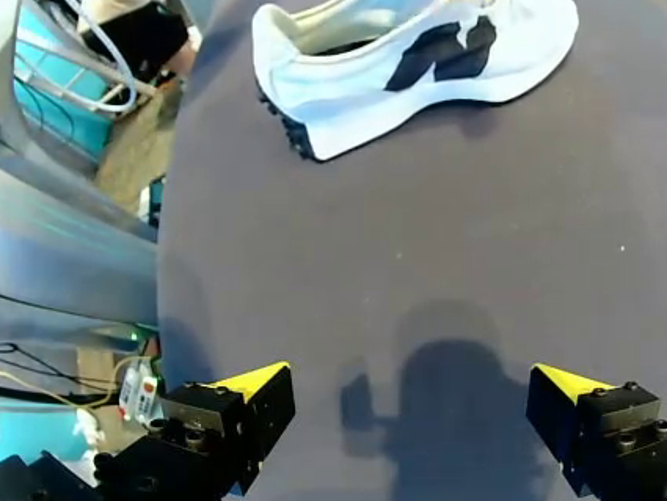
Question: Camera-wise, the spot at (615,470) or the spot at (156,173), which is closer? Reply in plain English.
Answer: The spot at (615,470) is nearer the lens.

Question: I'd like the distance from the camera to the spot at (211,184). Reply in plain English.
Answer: Somewhere near 30.7 cm.

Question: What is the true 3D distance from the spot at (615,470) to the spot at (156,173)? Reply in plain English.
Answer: About 187.3 cm.

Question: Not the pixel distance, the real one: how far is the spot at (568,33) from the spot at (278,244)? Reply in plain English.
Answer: It's about 30.9 cm.

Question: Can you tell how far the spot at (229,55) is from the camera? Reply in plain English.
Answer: 36.9 cm.

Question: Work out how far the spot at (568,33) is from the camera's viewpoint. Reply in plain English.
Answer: The depth is 18.4 cm.

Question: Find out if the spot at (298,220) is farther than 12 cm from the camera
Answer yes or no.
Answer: yes

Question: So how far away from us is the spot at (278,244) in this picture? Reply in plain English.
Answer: Looks like 26.2 cm.

